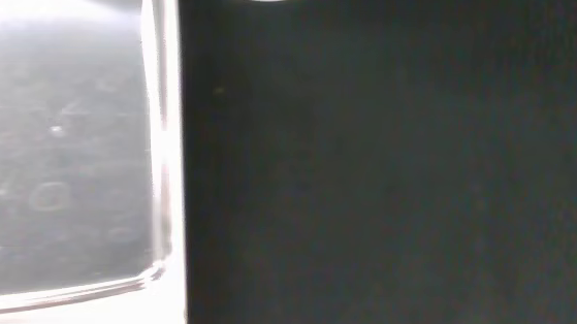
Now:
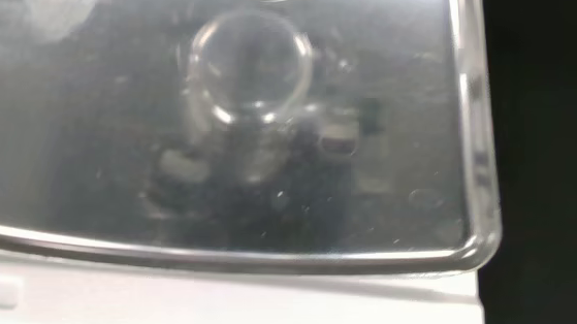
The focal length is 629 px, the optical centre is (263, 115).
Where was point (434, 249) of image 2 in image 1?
[124, 276]
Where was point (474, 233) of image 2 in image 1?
[156, 257]
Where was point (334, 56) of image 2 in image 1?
[49, 123]
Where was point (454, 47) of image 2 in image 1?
[151, 106]
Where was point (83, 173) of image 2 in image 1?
out of view
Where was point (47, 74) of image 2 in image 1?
out of view
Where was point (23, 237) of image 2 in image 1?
out of view
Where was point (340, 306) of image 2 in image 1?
out of view
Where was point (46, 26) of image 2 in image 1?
out of view
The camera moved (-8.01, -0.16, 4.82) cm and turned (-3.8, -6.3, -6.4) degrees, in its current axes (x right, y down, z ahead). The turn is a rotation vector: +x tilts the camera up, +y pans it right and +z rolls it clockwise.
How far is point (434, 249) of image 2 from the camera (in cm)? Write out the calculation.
Match in image 1: (124, 276)
Lens distortion: small
With the camera's turn undone = (124, 276) rotated by (3.8, 6.3, 6.4) degrees = (182, 218)
Disparity in x = 182 - 434 = -252 px
Pixels from centre = 182 - 263 = -81 px
Depth = (focal length * move right - pixels from centre * move ahead) / disparity = (629 * (-8.01) - (-81) * 4.82) / (-252) = (-5038.29 - (-390.42)) / (-252) = -4647.87 / (-252) = 18.4 cm
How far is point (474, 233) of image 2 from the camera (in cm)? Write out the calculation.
Match in image 1: (156, 257)
Lens distortion: small
With the camera's turn undone = (156, 257) rotated by (3.8, 6.3, 6.4) degrees = (214, 204)
Disparity in x = 214 - 474 = -260 px
Pixels from centre = 214 - 263 = -49 px
Depth = (focal length * move right - pixels from centre * move ahead) / disparity = (629 * (-8.01) - (-49) * 4.82) / (-260) = (-5038.29 - (-236.18)) / (-260) = -4802.11 / (-260) = 18.5 cm
